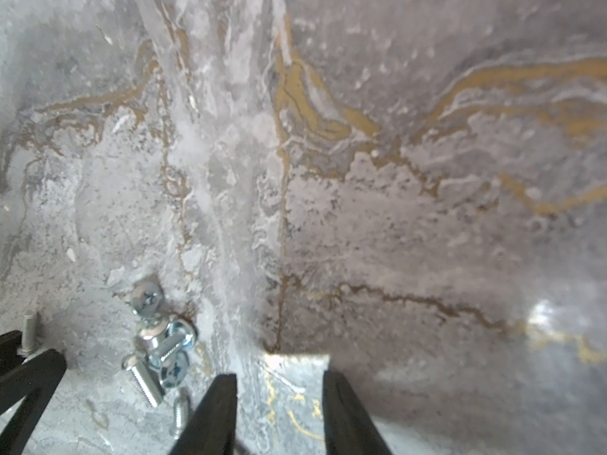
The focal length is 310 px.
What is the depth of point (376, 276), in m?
0.083
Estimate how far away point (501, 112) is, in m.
0.064
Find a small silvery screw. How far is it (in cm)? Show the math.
Location: (132, 363)
Endpoints: (126, 355), (161, 402)
Span in pixels = √((161 - 126)² + (402 - 355)²) = 59 px
Physical span ≈ 2.4 cm
Depth = focal length · physical span / span in pixels = 310 · 2.4 / 59 = 12.6 cm
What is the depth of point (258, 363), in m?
0.107
